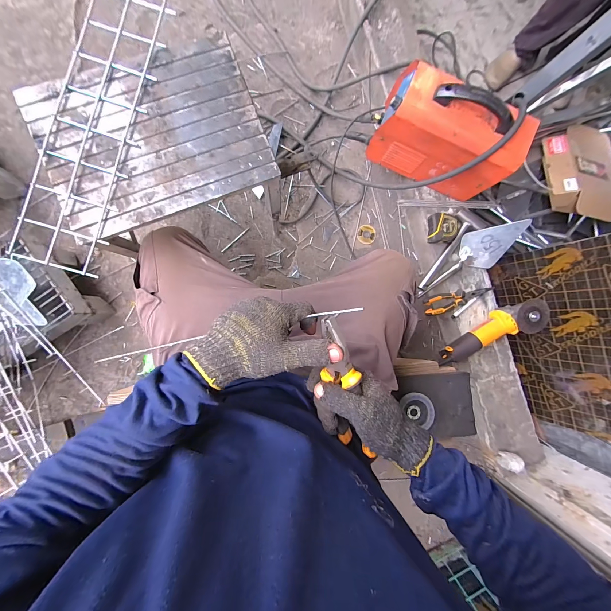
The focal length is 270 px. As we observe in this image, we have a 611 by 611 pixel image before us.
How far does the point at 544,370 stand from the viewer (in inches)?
32.64

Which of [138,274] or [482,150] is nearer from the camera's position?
[138,274]

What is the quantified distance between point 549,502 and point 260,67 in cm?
148.3

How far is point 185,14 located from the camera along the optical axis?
2.679 feet

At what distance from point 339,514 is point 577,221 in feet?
4.725

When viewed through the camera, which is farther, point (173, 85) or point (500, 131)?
point (500, 131)

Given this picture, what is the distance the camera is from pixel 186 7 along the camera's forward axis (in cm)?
81.5

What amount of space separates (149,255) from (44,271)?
0.343 metres

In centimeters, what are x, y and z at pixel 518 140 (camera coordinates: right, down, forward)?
(46.3, -35.8, 58.3)

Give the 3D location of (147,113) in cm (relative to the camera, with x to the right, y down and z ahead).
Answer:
(-25.5, -31.0, 43.4)

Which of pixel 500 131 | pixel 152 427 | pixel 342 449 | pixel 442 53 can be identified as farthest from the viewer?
pixel 442 53

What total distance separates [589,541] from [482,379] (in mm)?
387

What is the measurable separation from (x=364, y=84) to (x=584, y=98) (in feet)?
3.846

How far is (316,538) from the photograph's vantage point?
7.76 inches

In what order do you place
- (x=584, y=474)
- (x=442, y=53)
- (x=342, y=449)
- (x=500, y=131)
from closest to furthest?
(x=342, y=449) → (x=500, y=131) → (x=584, y=474) → (x=442, y=53)

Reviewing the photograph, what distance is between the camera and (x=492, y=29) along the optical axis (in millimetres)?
1182

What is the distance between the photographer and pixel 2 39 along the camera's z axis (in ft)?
2.524

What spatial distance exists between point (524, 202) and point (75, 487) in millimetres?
1586

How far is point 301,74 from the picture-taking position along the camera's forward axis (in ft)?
2.778

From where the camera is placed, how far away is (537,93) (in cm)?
72.2

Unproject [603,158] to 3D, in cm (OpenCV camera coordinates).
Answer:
(106.6, -52.8, 96.2)

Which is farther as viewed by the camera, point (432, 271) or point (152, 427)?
point (432, 271)

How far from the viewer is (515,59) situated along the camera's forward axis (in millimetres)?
1142
